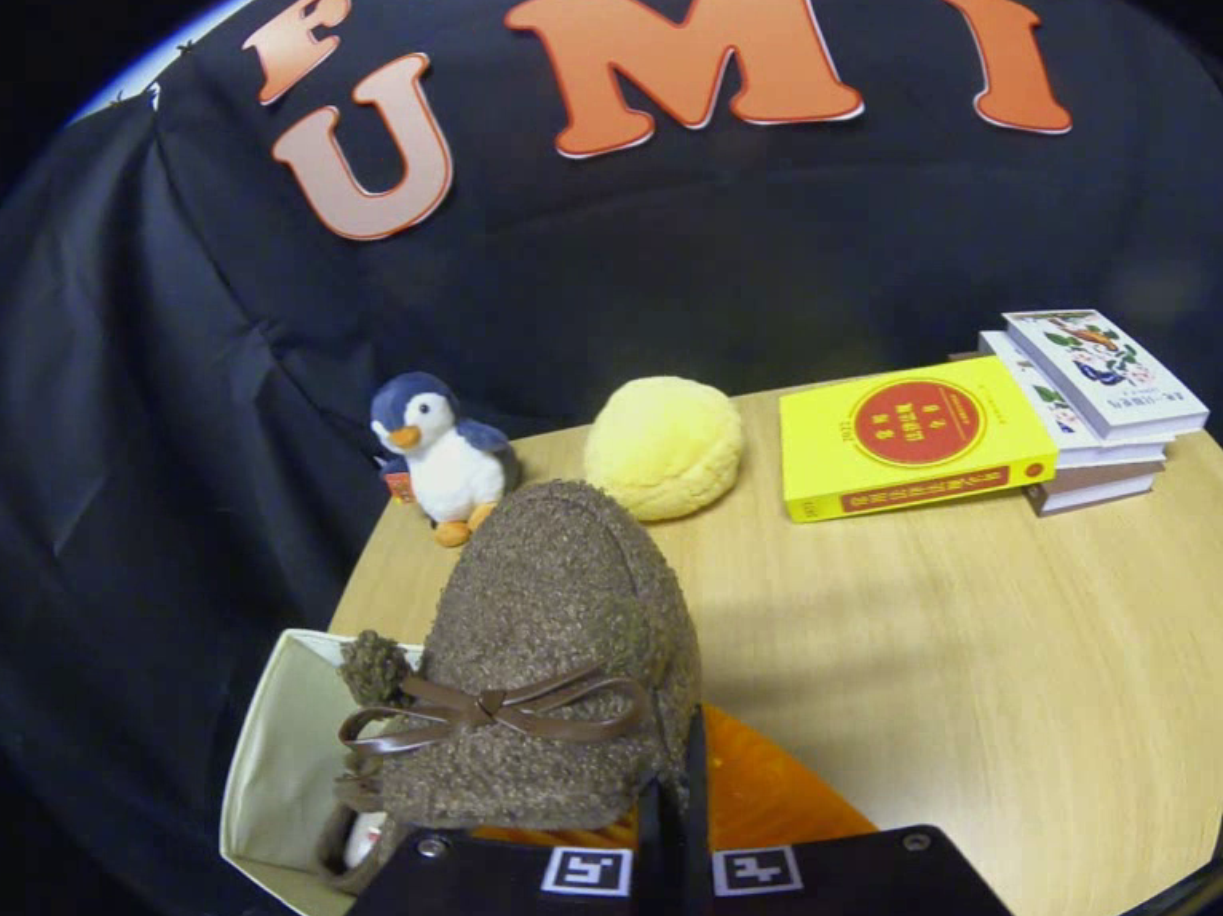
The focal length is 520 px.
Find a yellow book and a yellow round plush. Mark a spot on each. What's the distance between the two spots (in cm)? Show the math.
Yellow book: pixel (914, 439), depth ≈ 46.3 cm
Yellow round plush: pixel (664, 444), depth ≈ 48.4 cm
Difference across the image ≈ 23.7 cm
Depth difference = 48.4 − 46.3 = 2.1 cm
Distance = √(difference across the image² + depth difference²) = √(23.7² + 2.1²) = 23.8 cm
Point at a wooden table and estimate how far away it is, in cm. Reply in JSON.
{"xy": [1048, 671], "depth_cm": 31.4}
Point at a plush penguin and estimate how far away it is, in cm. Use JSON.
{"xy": [441, 454], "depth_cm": 55.8}
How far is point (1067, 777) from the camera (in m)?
0.249
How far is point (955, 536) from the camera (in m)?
0.431
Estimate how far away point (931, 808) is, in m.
0.276
